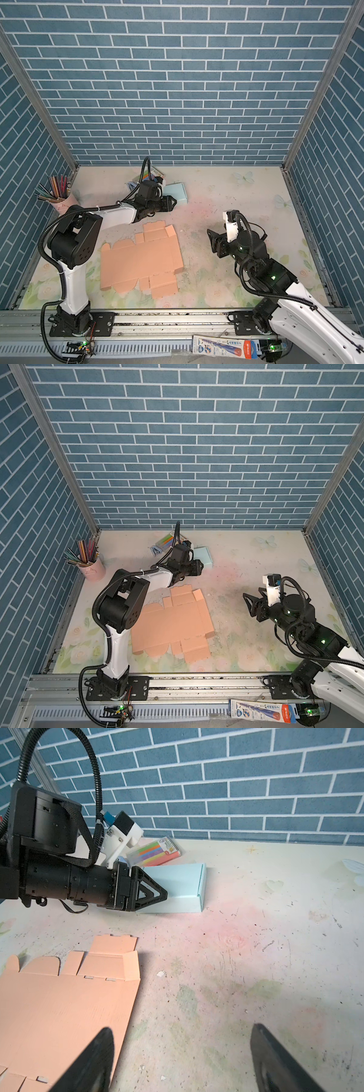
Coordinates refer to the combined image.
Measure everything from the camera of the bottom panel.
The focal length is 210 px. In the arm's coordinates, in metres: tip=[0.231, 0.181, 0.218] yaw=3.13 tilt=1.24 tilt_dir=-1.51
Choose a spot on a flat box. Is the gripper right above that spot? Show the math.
Flat box: at (47, 1011)
Going straight down, the gripper lands at: (216, 1091)
Gap right in the image ≈ -0.274 m
Gap up in the image ≈ 0.109 m
Image right, in the arm's axes = (cos(yaw), sin(yaw)) = (cos(3.13), sin(3.13)) = (-1.000, 0.012)
Image up, in the arm's axes = (-sin(yaw), cos(yaw)) = (-0.012, -1.000)
Move = gap right × image right + gap up × image up = -0.274 × (-1.000, 0.012) + 0.109 × (-0.012, -1.000) = (0.273, -0.112) m
Goal = tip + move = (0.231, 0.181) + (0.273, -0.112) = (0.504, 0.069) m
Distance to move = √(0.273² + (-0.112)²) = 0.295 m
Lined up (within 0.02 m)? 0.295 ≥ 0.02, so no
